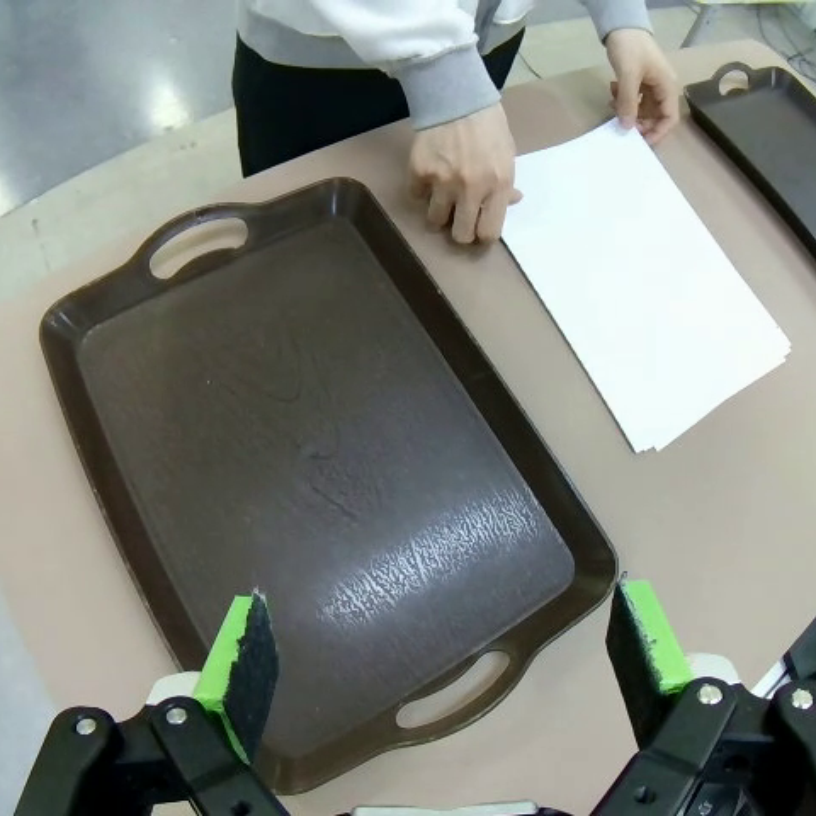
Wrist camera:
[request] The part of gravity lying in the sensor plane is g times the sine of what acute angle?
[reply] 22 degrees.
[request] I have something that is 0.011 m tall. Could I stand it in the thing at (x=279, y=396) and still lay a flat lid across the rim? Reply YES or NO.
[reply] YES.
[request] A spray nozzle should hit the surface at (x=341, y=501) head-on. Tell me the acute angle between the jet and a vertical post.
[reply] 1 degree.
